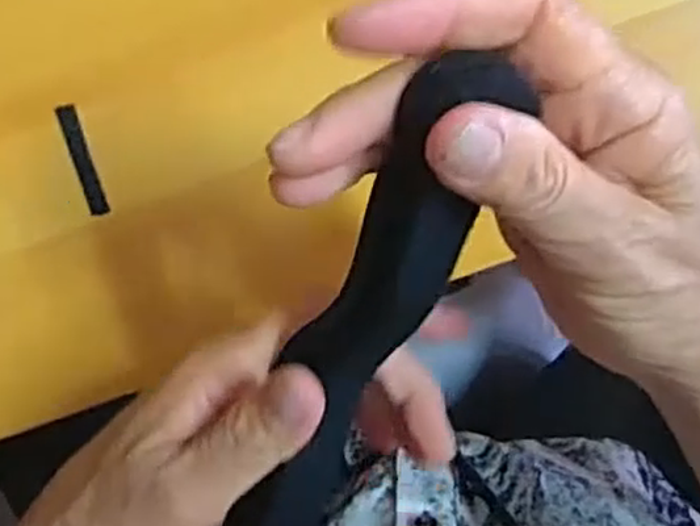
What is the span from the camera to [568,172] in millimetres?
207

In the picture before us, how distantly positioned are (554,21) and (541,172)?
1.31 inches

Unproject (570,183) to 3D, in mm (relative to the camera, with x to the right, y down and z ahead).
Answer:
(49, -18, 207)

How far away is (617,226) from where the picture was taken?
0.213m

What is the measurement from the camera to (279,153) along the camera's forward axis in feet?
0.660

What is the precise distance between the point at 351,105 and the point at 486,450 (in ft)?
0.729

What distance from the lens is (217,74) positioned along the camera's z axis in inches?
14.79

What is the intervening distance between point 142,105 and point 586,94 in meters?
0.219

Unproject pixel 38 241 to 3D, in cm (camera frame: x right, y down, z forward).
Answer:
(-13.5, -0.9, 38.2)

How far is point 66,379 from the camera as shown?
0.393 meters

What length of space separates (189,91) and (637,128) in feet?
0.703

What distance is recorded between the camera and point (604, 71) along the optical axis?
21.0cm

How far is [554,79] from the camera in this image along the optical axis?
0.210 m

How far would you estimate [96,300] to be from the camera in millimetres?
385

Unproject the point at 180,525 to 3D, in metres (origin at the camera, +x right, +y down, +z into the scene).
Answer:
(-0.049, 0.076, 0.255)

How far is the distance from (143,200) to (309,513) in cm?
16.1

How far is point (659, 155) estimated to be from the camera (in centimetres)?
21.8

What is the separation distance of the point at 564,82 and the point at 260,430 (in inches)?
4.62
